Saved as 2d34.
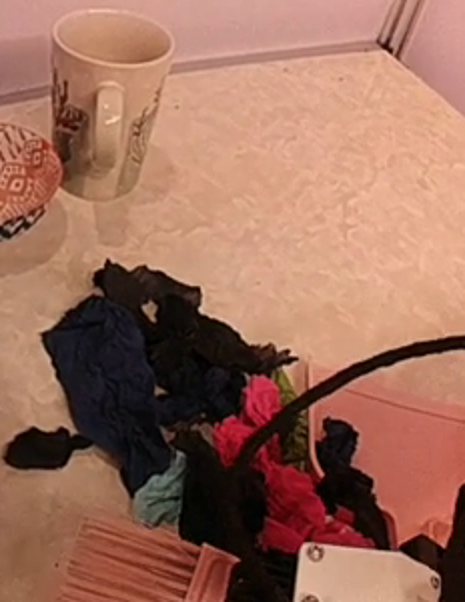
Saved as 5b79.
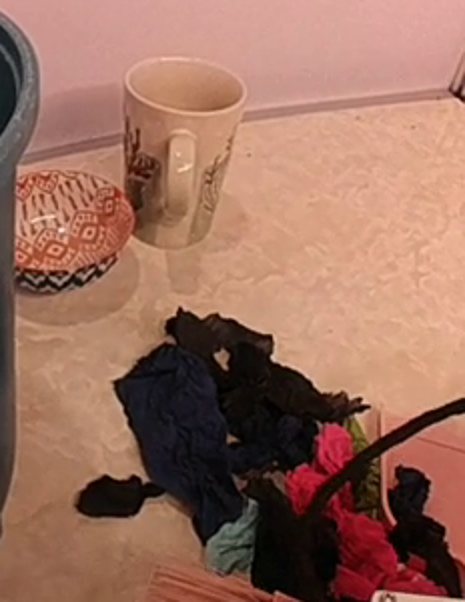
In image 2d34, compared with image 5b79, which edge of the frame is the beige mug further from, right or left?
right
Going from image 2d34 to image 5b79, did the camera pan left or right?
left
